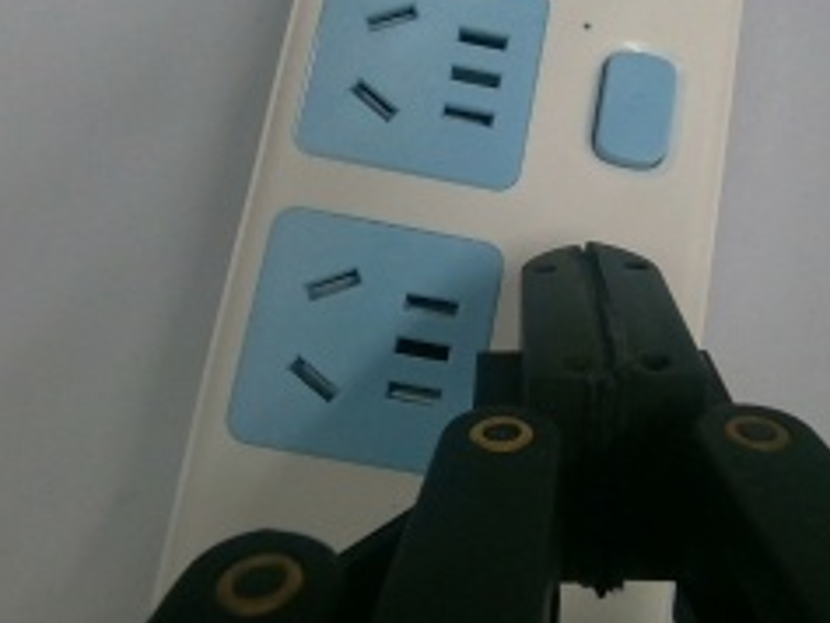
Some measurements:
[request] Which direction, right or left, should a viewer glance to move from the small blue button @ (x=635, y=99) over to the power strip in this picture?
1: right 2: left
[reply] 2
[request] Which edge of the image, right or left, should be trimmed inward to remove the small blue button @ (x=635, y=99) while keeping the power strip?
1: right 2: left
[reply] 1
